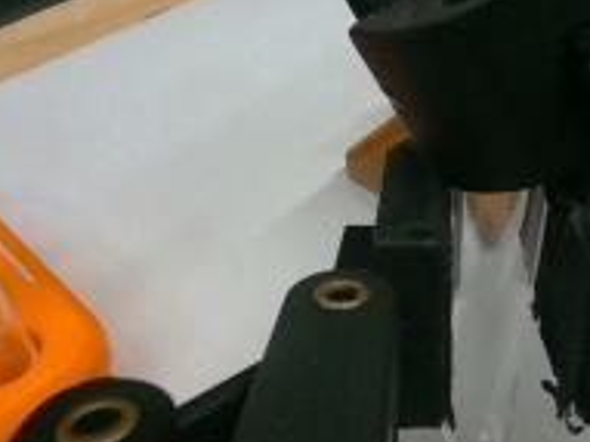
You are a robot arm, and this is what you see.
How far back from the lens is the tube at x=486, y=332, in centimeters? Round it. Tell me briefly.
Measured from the camera, the tube at x=486, y=332 is 9 cm away.
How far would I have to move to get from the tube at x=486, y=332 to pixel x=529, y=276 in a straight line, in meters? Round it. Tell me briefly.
Going straight from the tube at x=486, y=332 to pixel x=529, y=276 covers 0.01 m.
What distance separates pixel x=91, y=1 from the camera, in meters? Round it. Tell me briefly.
Measured from the camera, pixel x=91, y=1 is 0.48 m away.
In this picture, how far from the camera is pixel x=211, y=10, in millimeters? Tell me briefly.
From the lens, pixel x=211, y=10 is about 409 mm away.
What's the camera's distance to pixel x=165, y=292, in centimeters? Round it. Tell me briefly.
Pixel x=165, y=292 sits 26 cm from the camera.
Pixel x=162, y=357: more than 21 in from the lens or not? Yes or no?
No.
